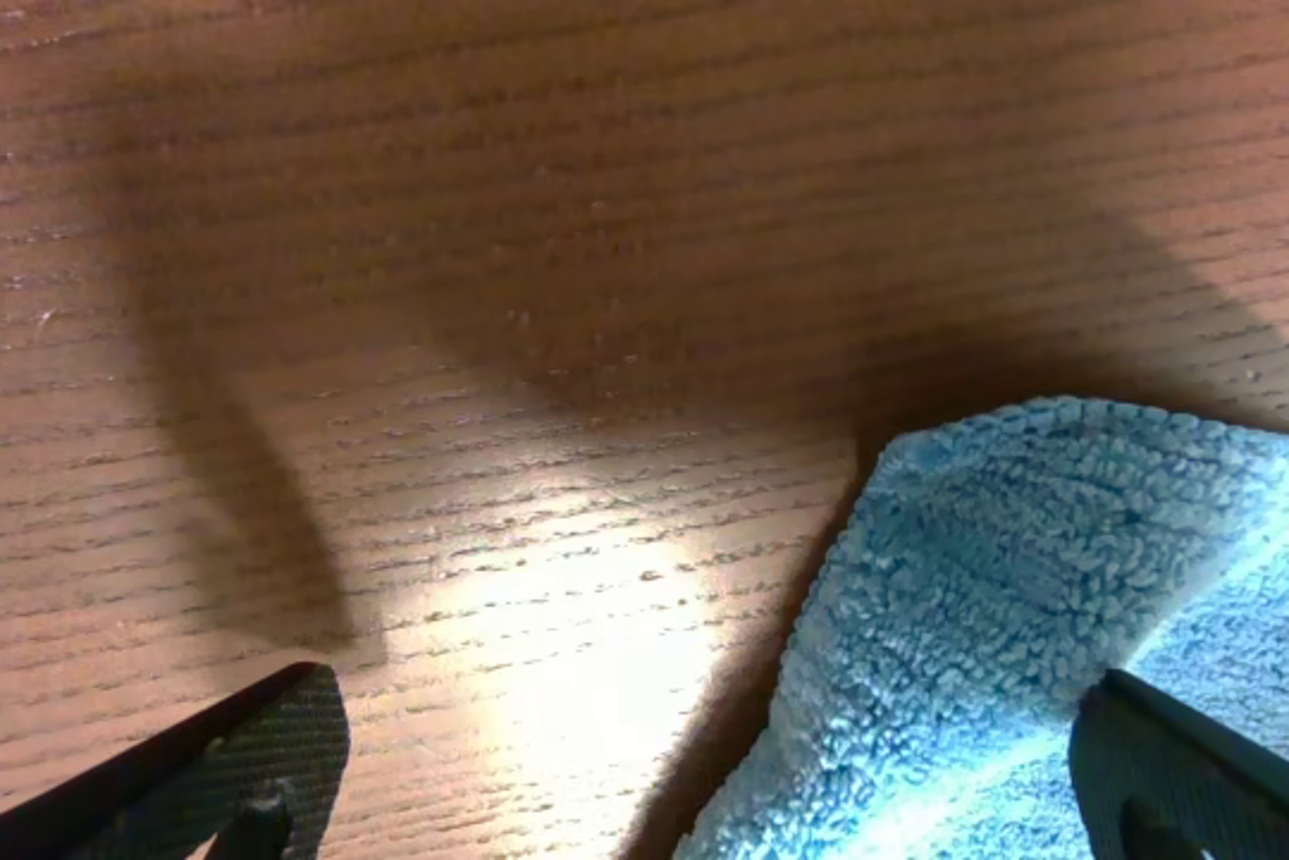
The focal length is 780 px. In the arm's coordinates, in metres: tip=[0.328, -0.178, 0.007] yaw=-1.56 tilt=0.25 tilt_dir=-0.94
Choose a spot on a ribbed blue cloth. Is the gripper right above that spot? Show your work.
Ribbed blue cloth: at (1084, 536)
Where the gripper would land: (670, 632)
Offset right in the picture ≈ 0.052 m
Offset up in the picture ≈ 0.018 m
Picture right, in the arm's axes = (cos(yaw), sin(yaw)) = (cos(-1.56), sin(-1.56)) = (0.011, -1.000)
Picture up, in the arm's axes = (-sin(yaw), cos(yaw)) = (1.000, 0.011)
Move = offset right × picture right + offset up × picture up = 0.052 × (0.011, -1.000) + 0.018 × (1.000, 0.011) = (0.019, -0.052) m
Target = tip + move = (0.328, -0.178) + (0.019, -0.052) = (0.347, -0.230) m
Length of the move = √(0.019² + (-0.052)²) = 0.055 m
Lined up (within 0.02 m)? 0.055 ≥ 0.02, so no
